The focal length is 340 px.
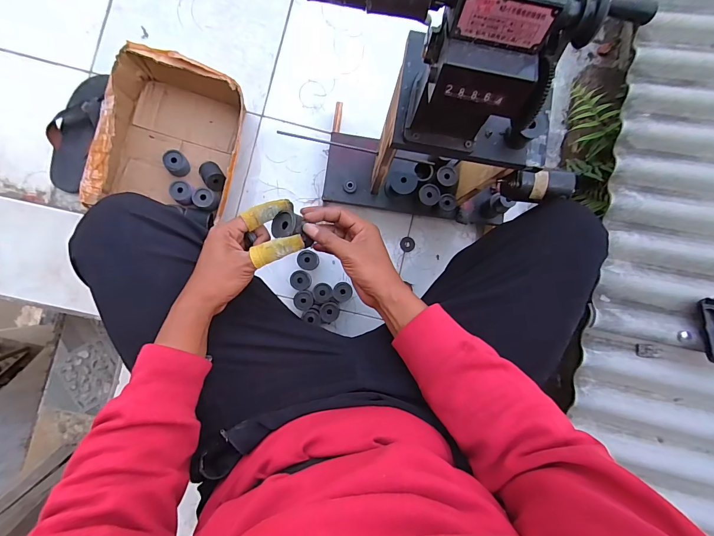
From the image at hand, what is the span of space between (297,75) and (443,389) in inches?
30.39

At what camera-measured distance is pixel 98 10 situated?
798 millimetres

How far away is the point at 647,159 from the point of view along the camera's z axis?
659 millimetres

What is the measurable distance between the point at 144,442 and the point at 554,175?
24.71 inches

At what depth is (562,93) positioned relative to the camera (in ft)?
2.786

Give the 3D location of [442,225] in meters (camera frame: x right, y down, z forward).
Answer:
(0.206, -0.103, 0.823)

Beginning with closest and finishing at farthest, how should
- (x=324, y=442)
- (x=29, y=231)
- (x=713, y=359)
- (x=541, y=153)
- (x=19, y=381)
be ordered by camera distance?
(x=324, y=442), (x=541, y=153), (x=713, y=359), (x=29, y=231), (x=19, y=381)

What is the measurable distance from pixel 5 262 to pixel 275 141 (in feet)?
2.029

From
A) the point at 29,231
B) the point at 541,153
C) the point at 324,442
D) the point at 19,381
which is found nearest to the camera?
the point at 324,442

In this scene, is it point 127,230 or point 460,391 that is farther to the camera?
point 127,230

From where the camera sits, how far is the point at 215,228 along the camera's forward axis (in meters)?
0.431

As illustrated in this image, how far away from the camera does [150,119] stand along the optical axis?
2.504 feet

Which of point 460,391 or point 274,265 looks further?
point 274,265

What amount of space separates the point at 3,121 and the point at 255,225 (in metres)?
0.771

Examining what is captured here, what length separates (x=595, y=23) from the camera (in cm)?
26.3

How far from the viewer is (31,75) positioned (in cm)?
76.0

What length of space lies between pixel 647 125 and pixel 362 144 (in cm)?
55.7

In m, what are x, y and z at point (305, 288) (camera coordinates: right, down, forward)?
(-0.115, 0.046, 0.761)

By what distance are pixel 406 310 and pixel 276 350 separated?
18.0 cm

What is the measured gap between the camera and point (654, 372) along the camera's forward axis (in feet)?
2.056

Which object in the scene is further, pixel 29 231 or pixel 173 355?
pixel 29 231

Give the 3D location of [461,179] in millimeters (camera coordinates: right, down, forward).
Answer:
(213, -180, 701)

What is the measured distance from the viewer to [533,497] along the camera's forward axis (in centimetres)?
32.8
